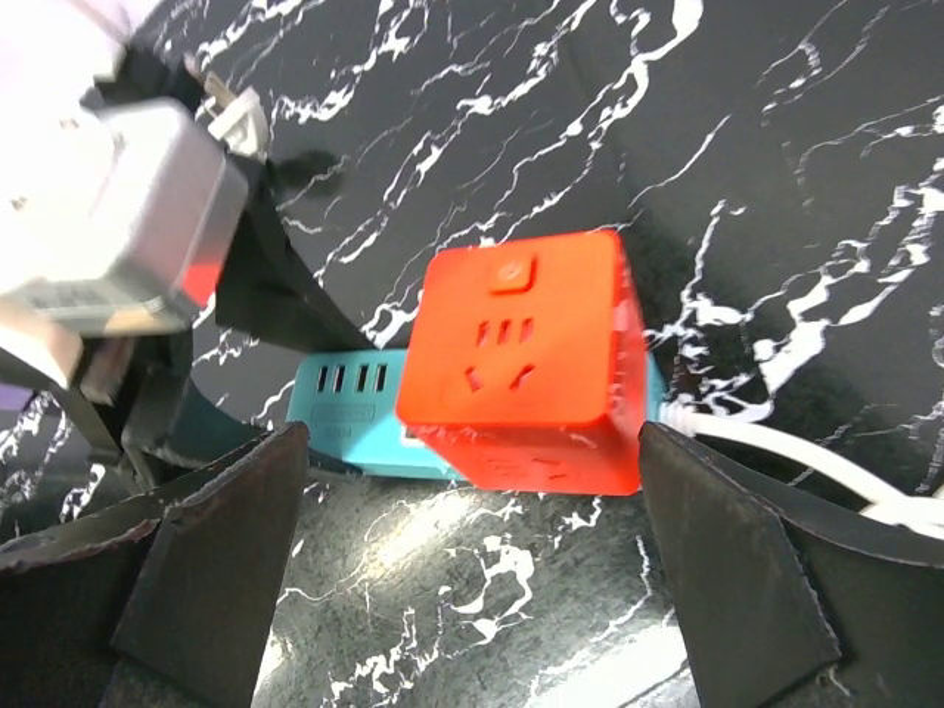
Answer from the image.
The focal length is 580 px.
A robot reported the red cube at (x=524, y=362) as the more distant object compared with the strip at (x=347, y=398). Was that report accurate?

no

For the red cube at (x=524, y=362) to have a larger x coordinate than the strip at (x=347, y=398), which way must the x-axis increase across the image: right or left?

right

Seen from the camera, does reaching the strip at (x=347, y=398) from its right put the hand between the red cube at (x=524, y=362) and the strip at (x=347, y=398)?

yes

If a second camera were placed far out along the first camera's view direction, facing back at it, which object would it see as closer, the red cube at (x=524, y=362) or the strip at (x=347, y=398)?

the strip

